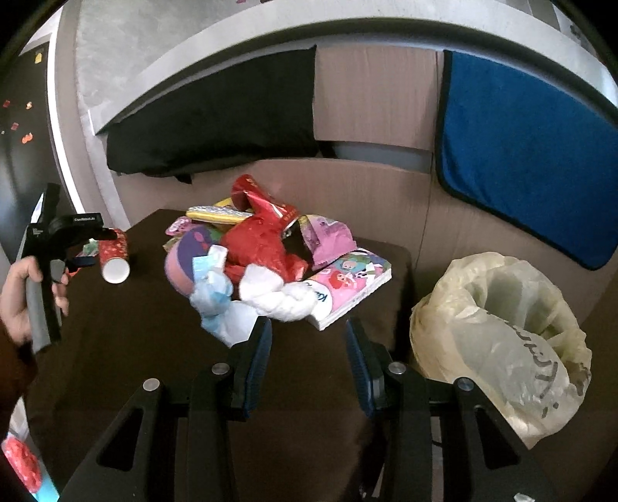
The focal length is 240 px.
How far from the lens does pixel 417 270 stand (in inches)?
12.92

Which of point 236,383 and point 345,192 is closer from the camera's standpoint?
point 236,383

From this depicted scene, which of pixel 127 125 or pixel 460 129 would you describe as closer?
pixel 460 129

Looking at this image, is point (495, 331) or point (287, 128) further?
point (287, 128)

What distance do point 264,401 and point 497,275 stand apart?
0.987 feet

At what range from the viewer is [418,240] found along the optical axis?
0.301 metres

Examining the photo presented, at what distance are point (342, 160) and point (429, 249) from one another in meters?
0.171

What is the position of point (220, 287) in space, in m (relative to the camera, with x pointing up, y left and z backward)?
(-0.022, 0.077, -0.198)

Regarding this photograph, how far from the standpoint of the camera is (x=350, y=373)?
18.4cm

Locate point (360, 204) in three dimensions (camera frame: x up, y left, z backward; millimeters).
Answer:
(78, -71, -310)

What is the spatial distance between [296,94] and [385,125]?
113 millimetres

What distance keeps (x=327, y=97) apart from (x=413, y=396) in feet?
0.978

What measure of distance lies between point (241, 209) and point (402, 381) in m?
0.301

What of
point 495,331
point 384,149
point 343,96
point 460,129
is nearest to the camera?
point 495,331

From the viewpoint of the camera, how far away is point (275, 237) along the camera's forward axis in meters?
0.259

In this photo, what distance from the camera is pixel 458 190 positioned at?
0.226m

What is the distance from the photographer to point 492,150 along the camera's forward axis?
179mm

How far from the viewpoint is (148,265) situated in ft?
1.058

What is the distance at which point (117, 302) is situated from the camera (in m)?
0.260

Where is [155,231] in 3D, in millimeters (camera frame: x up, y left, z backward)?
(63, 314, -416)

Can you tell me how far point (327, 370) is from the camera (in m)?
0.188

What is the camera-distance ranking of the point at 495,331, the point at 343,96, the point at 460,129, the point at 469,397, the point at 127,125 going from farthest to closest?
the point at 127,125 → the point at 343,96 → the point at 460,129 → the point at 495,331 → the point at 469,397

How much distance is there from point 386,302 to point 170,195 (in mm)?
525
